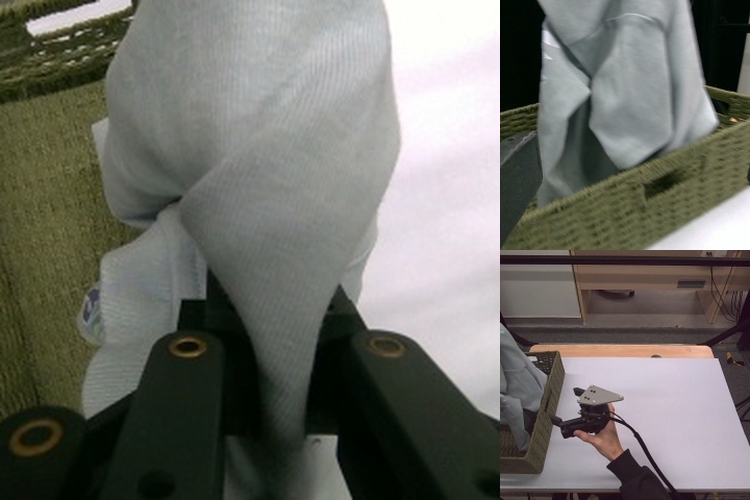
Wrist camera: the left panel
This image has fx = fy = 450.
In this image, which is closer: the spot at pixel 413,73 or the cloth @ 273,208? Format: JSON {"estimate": "cloth @ 273,208"}
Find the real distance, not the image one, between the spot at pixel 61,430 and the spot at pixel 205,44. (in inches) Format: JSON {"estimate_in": 2.8}
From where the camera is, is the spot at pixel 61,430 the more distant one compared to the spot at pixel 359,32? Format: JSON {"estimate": false}
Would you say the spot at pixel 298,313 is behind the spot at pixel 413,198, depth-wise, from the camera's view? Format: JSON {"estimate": false}
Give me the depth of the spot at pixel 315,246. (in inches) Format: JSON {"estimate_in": 3.2}
